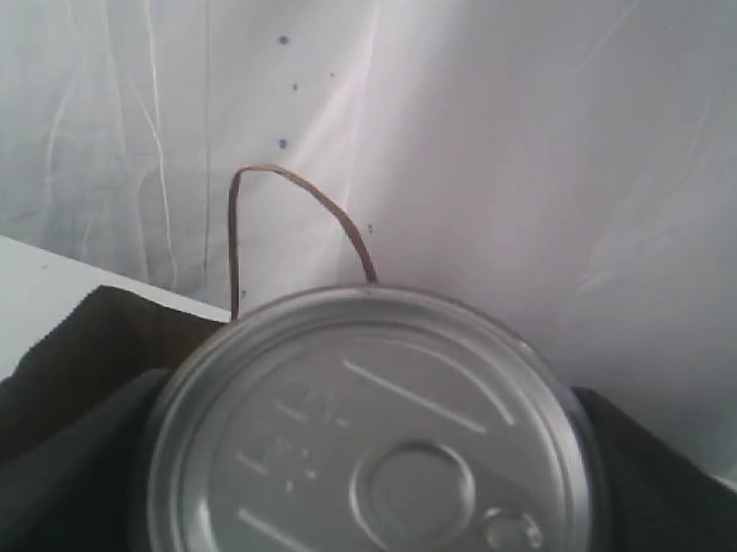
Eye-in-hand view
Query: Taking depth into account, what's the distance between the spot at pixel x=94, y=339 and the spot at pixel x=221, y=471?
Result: 8.6 inches
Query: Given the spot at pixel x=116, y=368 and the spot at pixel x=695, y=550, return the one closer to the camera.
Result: the spot at pixel x=695, y=550
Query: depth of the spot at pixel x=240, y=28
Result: 21.3 inches
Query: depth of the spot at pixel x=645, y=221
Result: 21.6 inches
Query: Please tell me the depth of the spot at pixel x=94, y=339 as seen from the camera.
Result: 11.3 inches
